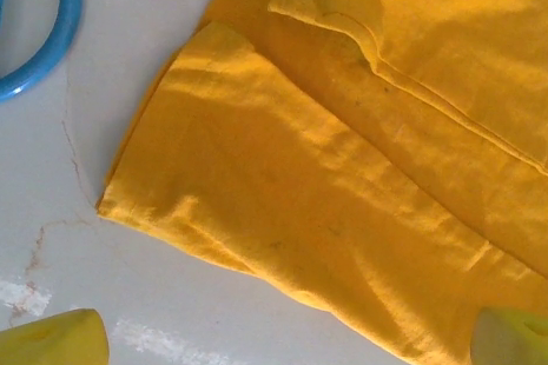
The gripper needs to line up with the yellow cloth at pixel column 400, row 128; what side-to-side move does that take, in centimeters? right by 5.9 centimeters
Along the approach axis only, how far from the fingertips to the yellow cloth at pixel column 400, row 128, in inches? 6.1 inches
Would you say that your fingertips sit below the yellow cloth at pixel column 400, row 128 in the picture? yes
